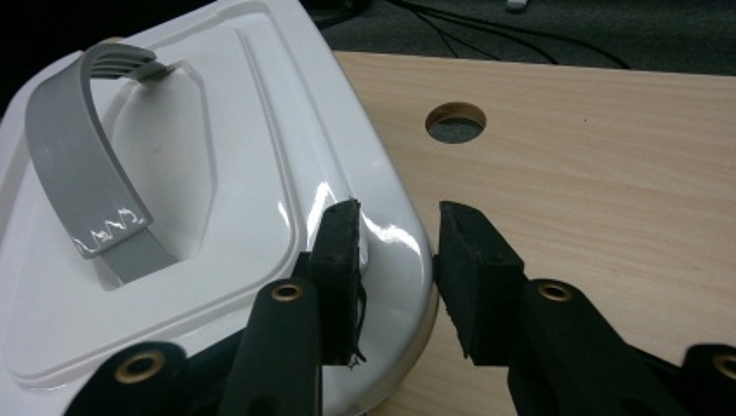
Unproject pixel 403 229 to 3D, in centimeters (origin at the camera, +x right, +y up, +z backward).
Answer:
(1.1, -0.6, -11.0)

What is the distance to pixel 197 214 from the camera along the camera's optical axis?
0.161 meters

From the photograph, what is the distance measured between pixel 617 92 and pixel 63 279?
37.6 cm

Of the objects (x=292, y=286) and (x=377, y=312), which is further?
(x=377, y=312)

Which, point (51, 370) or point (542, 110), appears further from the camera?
point (542, 110)

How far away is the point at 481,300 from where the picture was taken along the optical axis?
2.94 inches

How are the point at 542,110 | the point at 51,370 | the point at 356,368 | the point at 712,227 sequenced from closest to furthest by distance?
the point at 356,368
the point at 51,370
the point at 712,227
the point at 542,110

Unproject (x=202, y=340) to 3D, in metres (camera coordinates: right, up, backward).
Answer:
(-0.051, -0.041, -0.117)

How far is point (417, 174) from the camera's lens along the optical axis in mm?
292

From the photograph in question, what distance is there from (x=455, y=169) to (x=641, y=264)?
0.132m

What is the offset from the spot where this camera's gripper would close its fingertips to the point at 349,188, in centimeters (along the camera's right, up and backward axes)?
(-1.5, 1.5, -1.8)

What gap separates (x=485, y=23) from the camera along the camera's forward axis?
4.723 feet

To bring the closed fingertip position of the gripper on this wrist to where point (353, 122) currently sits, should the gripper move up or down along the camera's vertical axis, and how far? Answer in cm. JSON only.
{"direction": "up", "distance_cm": 4.4}

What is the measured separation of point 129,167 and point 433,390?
7.83 inches

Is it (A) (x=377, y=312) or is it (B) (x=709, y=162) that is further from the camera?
(B) (x=709, y=162)

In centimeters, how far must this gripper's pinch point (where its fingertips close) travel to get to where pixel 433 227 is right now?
15.4

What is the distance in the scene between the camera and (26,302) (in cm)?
15.4

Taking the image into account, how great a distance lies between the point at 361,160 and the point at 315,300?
7.9 centimetres

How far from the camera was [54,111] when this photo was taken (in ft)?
0.508

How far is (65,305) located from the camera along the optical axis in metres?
0.144

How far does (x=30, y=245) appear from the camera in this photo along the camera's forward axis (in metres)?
0.174

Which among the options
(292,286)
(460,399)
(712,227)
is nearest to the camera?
(292,286)

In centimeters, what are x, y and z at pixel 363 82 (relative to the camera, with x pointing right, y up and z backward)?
(-0.3, 12.4, -36.8)

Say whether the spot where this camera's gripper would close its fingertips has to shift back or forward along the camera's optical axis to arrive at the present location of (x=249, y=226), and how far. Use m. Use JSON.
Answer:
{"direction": "forward", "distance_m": 0.031}

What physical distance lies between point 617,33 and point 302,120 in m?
1.499

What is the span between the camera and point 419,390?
0.677ft

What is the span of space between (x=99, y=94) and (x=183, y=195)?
10.9 centimetres
